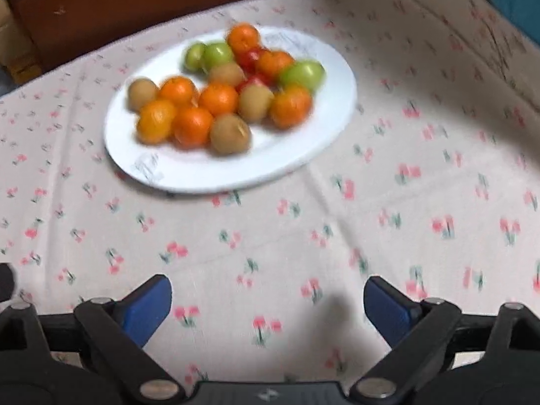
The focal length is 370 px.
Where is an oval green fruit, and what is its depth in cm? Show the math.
Location: (306, 72)
Edges: (283, 70), (323, 78)
Span in the image = sqrt((323 - 283)^2 + (78 - 70)^2) = 41 px
True span ≈ 3.0 cm
Distance = focal length * true span / span in the image = 370 * 3.0 / 41 = 27.1 cm
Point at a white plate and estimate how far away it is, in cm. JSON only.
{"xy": [168, 168], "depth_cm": 24.5}
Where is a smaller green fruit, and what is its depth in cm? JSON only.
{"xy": [193, 55], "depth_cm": 31.0}
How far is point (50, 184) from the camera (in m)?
0.27
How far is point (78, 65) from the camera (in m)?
0.39
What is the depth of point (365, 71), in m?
0.30
